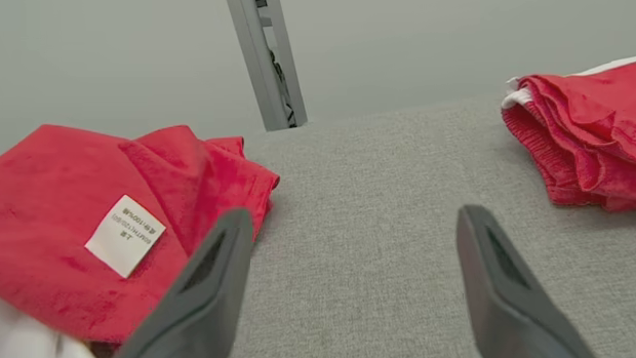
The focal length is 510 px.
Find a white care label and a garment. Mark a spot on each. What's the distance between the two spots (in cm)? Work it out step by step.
White care label: at (127, 233), depth ~ 24.0 cm
Garment: at (41, 197), depth ~ 25.2 cm
Gap in the image plane ~ 5.1 cm
Depth gap = 25.2 - 24.0 = 1.2 cm
Distance = sqrt(gap in the image plane**2 + depth gap**2) = sqrt(5.1**2 + 1.2**2) = 5.2 cm
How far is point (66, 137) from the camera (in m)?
0.285
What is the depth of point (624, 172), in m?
0.246
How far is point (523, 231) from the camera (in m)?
0.269
